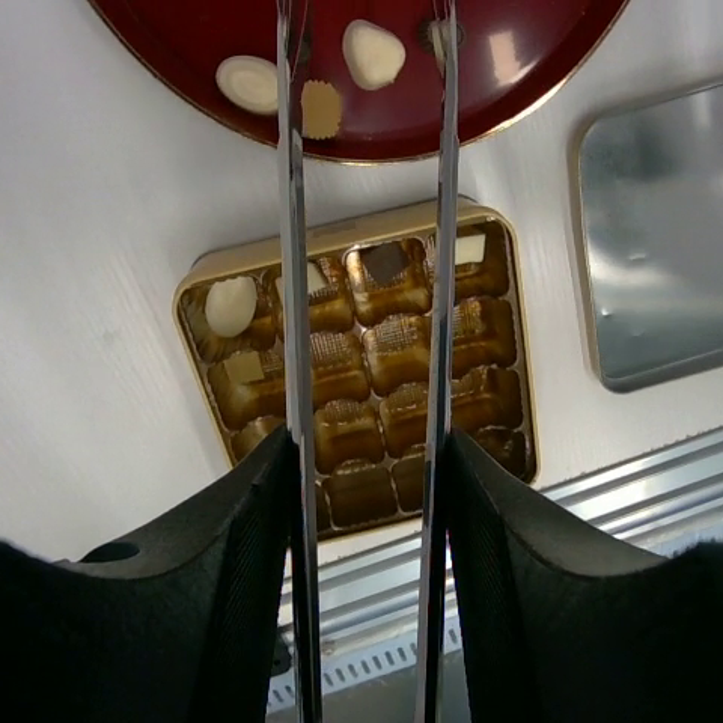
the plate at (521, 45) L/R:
right
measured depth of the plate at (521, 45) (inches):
12.5
